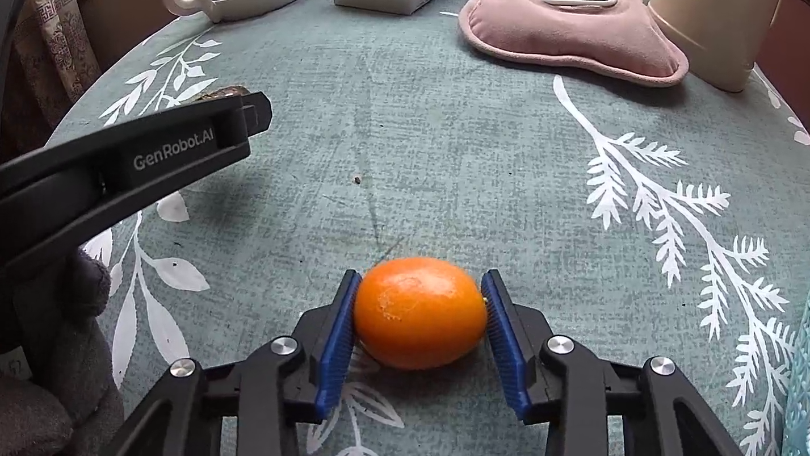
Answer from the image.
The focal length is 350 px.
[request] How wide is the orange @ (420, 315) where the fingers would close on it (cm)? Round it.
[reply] 4
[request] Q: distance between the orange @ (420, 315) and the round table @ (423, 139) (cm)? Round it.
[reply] 10
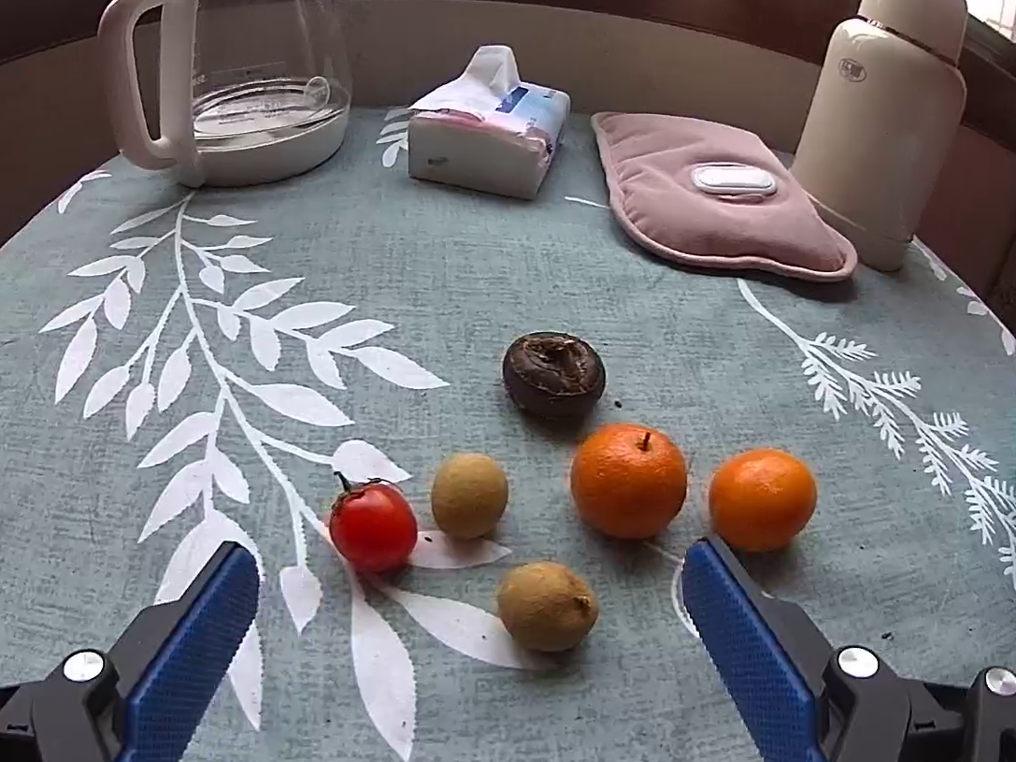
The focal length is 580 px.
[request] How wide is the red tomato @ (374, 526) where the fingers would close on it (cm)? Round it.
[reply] 3
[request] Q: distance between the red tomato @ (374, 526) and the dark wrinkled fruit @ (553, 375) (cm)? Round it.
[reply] 9
